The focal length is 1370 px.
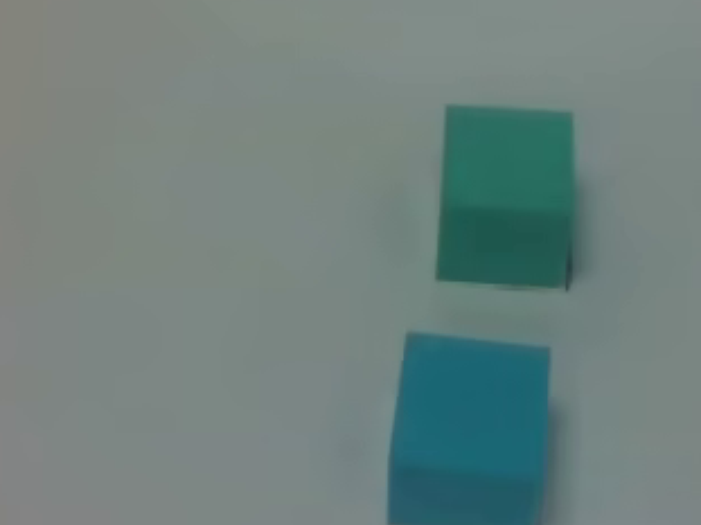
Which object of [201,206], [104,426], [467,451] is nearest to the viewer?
[467,451]

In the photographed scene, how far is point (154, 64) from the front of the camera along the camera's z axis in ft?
1.612

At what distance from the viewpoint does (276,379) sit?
1.346ft

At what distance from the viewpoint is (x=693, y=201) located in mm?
454

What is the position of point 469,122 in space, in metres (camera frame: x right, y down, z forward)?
(0.037, -0.043, 0.422)

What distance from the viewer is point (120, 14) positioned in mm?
506

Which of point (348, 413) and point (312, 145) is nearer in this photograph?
point (348, 413)

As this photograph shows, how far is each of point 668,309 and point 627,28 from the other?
128mm

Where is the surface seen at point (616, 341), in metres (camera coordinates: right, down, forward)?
(0.082, 0.024, 0.419)

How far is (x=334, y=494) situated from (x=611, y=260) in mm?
122

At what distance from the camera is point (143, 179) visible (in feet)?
1.503

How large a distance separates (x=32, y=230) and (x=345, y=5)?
0.147 m

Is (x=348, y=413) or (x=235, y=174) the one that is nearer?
(x=348, y=413)

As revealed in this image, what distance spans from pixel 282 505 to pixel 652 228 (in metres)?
0.155

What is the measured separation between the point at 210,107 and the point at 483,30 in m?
0.105

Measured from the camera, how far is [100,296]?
16.86 inches

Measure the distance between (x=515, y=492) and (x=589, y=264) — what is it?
0.345ft

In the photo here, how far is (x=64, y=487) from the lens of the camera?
0.388m

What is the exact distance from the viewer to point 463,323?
42.3 centimetres

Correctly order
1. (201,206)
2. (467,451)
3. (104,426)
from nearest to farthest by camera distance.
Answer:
(467,451) → (104,426) → (201,206)

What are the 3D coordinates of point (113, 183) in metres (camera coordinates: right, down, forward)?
(-0.078, -0.026, 0.457)

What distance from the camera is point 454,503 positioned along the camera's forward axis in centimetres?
36.6

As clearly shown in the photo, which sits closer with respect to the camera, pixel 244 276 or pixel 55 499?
pixel 55 499
